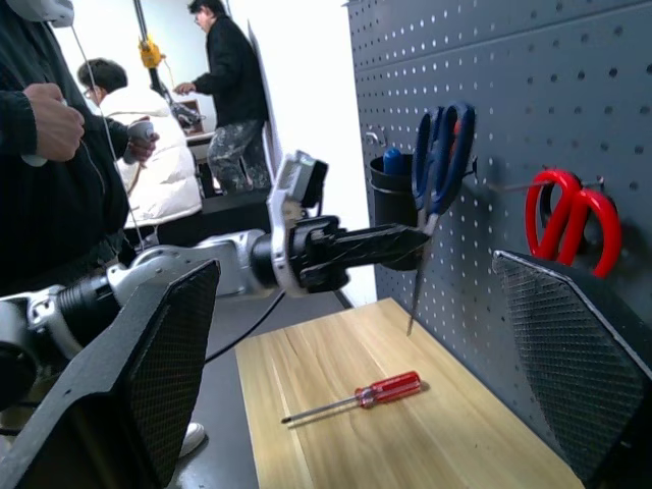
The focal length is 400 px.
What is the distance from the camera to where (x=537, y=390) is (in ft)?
0.284

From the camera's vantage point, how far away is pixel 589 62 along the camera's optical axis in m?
0.270

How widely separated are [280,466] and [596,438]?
42.6 centimetres

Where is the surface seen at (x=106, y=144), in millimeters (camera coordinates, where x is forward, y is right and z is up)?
(905, -481, 223)

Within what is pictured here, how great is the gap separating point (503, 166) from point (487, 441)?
0.285 m

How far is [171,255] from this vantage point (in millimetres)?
327

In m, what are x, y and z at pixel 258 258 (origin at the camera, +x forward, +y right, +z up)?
(0.324, -0.049, -0.012)

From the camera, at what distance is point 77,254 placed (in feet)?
2.843

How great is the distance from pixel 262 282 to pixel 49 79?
0.832 m

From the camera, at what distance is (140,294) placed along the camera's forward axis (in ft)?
0.248

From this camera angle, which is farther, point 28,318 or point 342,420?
point 342,420

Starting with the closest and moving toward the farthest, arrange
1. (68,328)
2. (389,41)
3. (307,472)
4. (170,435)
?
(170,435), (68,328), (307,472), (389,41)

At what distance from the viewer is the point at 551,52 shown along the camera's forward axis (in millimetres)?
295

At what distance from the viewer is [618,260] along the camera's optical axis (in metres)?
0.283

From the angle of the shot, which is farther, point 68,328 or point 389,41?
point 389,41

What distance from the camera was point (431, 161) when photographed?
31.9 centimetres

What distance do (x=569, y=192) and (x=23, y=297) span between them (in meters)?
0.419

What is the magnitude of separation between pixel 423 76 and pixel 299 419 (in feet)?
1.431

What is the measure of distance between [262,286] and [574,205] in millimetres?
235

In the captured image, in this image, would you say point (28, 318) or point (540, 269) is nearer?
point (540, 269)

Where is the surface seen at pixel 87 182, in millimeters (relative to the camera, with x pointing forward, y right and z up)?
(860, -498, 129)

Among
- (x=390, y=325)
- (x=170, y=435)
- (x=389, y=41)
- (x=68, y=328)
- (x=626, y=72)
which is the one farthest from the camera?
(x=390, y=325)

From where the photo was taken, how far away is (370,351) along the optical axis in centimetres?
59.5
